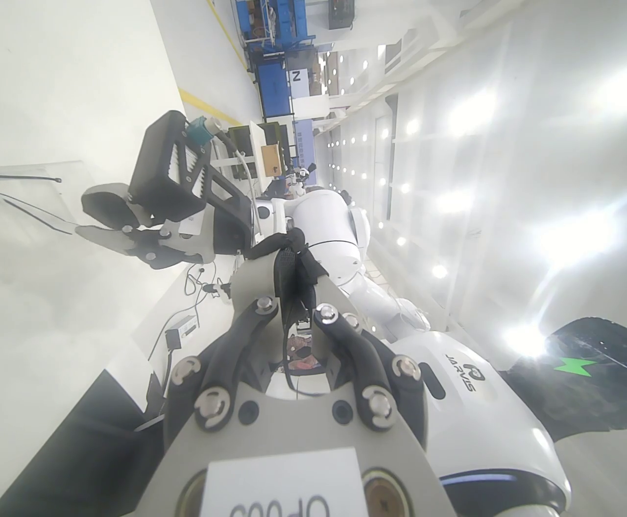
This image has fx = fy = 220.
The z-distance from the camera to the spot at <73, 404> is 0.236 m.
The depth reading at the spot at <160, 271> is 0.404 m.
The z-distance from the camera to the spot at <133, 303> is 0.336 m.
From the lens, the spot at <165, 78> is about 0.506 m away.
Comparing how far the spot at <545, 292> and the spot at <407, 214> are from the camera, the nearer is the spot at <545, 292>.
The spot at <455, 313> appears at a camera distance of 4.550 m.
